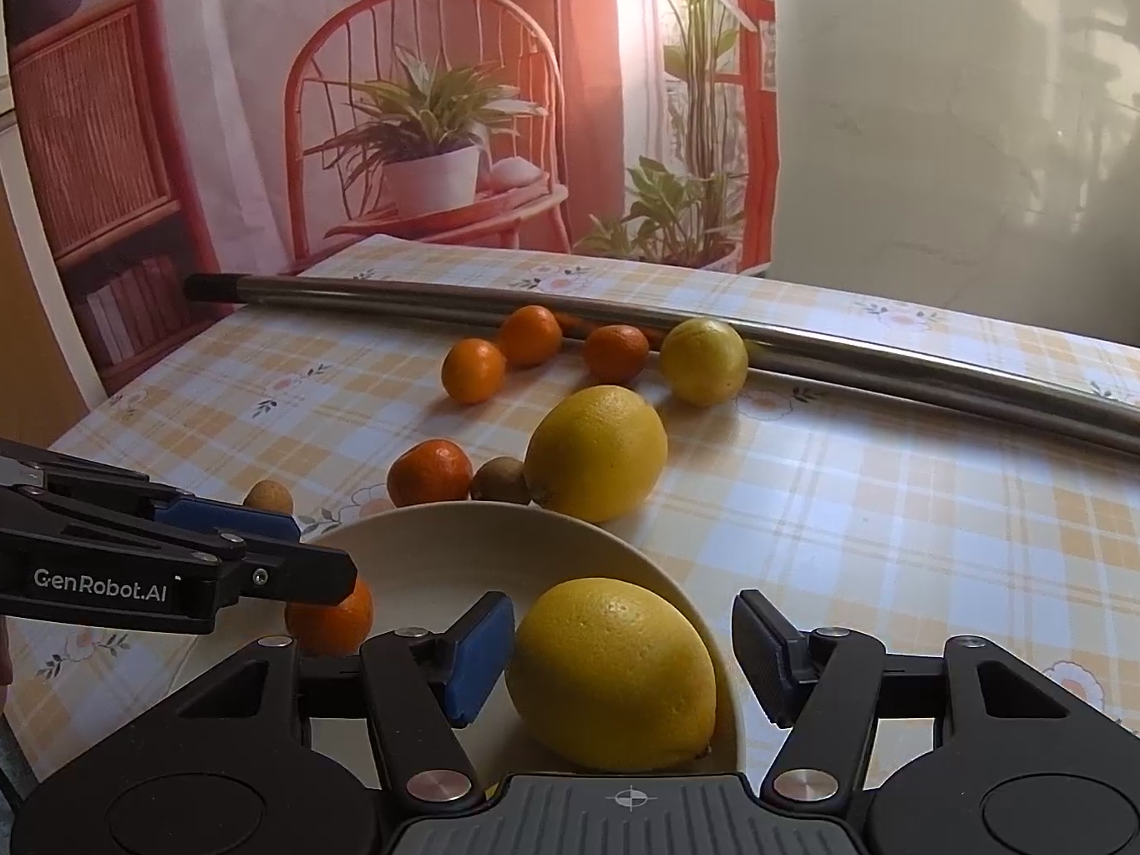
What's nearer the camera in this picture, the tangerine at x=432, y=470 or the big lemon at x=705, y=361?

the tangerine

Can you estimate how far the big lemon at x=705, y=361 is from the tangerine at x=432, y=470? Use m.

0.144 m

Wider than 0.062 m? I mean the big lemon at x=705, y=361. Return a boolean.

false

